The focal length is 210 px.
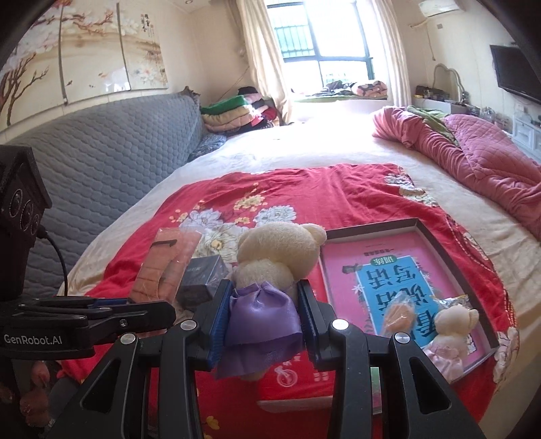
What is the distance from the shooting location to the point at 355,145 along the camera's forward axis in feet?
2.978

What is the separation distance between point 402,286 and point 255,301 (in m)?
0.282

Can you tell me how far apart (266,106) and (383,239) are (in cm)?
247.5

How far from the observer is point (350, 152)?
2.704 feet

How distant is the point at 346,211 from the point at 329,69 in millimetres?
3592

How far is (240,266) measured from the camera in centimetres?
12.5

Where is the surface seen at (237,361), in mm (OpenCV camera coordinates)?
(-13, 59, 81)

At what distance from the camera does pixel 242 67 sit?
2.161 metres

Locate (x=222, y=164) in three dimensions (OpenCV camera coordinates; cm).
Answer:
(-22.0, -33.5, 100.0)

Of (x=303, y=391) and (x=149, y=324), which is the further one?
(x=303, y=391)

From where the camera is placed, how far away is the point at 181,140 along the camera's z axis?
1.339 meters

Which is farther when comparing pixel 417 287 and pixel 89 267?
pixel 89 267

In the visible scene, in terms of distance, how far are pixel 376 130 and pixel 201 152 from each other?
1.175 m

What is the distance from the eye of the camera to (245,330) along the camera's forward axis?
0.082 metres

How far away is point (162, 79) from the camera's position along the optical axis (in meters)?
1.389

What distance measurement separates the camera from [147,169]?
0.993m

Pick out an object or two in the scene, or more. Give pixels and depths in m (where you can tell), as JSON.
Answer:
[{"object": "smaller bear", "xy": [453, 324]}, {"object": "open box tray", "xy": [419, 225], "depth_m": 0.335}, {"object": "cream plush bear", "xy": [277, 250], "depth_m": 0.121}]
